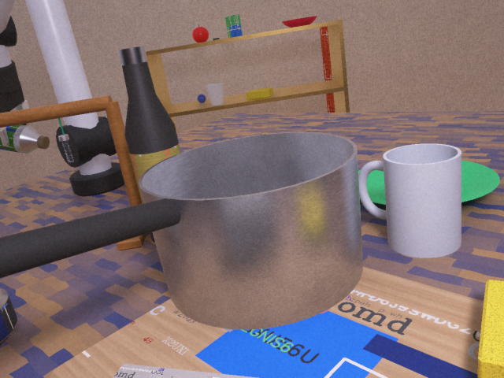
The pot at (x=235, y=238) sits 32.1 cm from the camera.
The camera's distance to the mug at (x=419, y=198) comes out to 39.5 cm.
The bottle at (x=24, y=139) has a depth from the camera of 99.7 cm.
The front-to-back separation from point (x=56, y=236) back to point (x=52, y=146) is 247.0 cm.
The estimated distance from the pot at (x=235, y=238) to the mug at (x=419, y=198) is 18.3 cm.
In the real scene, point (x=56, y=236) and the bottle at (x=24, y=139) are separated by 85.7 cm, point to point.
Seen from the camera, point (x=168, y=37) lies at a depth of 249.7 cm.
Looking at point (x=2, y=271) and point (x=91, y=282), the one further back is point (x=91, y=282).
